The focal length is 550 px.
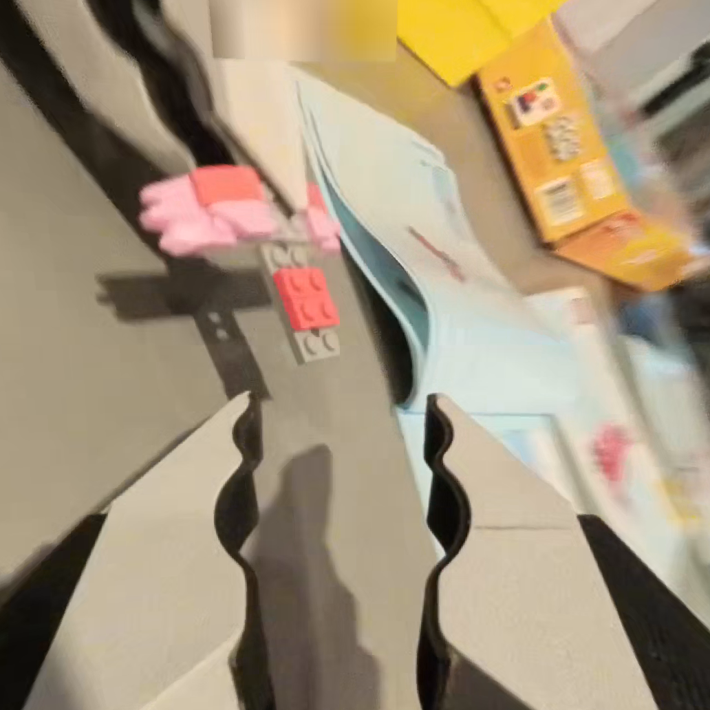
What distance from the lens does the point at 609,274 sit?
0.527 meters

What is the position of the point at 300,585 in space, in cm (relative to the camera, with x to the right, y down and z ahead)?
(-1.7, 7.1, 16.0)

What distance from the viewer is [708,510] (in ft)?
1.446

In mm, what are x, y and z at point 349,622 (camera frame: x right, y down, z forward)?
(-2, 86, 165)

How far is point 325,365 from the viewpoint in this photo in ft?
0.708

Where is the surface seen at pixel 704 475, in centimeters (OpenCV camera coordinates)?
(30.6, 10.9, 47.9)

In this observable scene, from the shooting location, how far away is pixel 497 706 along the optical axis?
0.197 ft

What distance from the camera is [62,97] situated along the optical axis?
19.0 cm

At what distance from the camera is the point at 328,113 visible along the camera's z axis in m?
0.304

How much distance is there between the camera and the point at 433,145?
38.1cm

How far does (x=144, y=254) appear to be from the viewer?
0.597ft

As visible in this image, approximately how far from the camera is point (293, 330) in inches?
5.76
